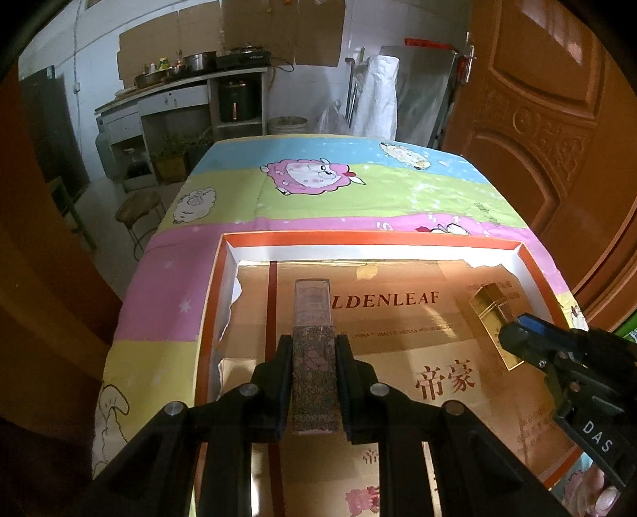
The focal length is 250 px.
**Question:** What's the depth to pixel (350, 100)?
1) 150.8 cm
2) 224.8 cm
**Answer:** 1) 150.8 cm

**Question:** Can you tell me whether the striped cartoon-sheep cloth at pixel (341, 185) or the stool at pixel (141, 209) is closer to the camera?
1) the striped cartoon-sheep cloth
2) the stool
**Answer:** 1) the striped cartoon-sheep cloth

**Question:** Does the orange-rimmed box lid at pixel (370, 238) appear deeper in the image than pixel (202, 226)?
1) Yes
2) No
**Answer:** 2) No

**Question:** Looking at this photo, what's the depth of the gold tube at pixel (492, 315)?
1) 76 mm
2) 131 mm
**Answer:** 2) 131 mm

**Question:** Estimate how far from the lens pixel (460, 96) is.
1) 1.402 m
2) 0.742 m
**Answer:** 2) 0.742 m

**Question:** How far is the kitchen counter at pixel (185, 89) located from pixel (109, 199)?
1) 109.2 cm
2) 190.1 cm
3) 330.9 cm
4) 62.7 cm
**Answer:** 1) 109.2 cm

